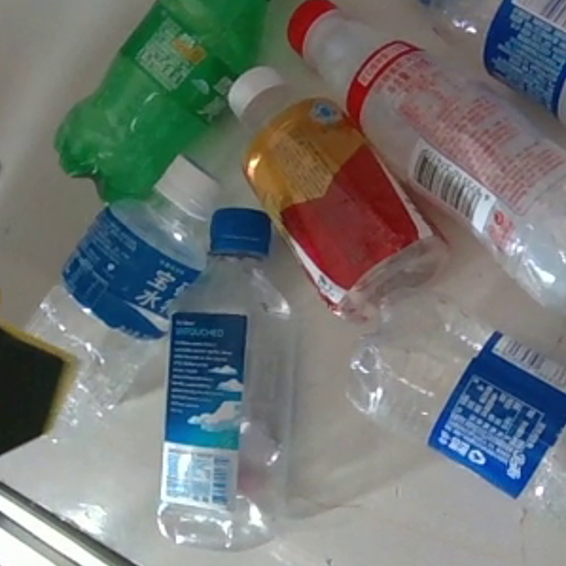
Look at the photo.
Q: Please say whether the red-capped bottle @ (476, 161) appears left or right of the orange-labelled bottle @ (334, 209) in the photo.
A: Right.
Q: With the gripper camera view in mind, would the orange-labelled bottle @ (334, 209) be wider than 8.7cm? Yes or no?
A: No.
